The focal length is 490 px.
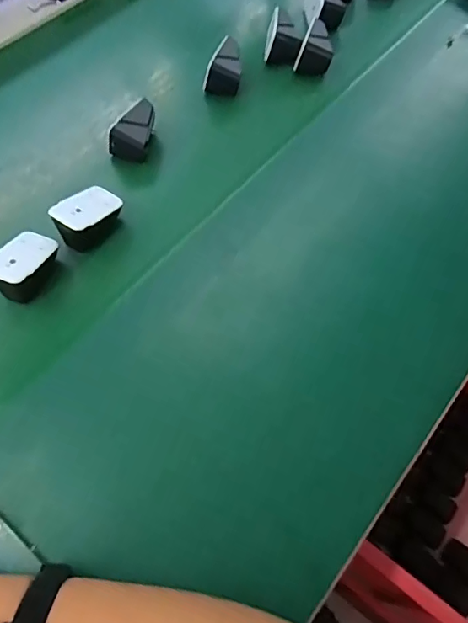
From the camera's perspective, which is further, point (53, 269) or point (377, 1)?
point (377, 1)

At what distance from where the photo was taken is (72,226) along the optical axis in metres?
0.468

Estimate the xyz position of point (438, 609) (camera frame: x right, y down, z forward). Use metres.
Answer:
(0.208, 0.304, 0.504)

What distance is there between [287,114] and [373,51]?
162 millimetres

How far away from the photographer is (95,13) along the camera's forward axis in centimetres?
67.7

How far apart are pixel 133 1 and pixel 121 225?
42.0cm

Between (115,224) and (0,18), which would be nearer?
(115,224)

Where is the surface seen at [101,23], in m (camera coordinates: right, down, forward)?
(-0.187, -0.407, 0.678)

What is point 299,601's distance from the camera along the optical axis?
0.376 meters

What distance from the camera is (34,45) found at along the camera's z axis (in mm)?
638

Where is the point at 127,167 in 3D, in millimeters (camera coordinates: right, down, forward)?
(-122, -165, 551)

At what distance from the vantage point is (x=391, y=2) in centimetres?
71.5

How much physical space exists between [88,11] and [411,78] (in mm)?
454

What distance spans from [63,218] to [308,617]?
0.403 m

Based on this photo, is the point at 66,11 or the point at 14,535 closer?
the point at 14,535

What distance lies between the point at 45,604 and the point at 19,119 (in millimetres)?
537

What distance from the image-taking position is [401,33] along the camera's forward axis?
675mm

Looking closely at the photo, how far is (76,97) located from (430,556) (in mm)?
860

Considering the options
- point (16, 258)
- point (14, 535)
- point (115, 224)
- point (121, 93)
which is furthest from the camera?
point (121, 93)

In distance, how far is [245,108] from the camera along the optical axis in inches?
24.03

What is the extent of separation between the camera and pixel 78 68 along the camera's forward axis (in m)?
0.646

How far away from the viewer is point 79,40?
25.94 inches

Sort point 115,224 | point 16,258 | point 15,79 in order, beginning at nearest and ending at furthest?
point 16,258, point 115,224, point 15,79
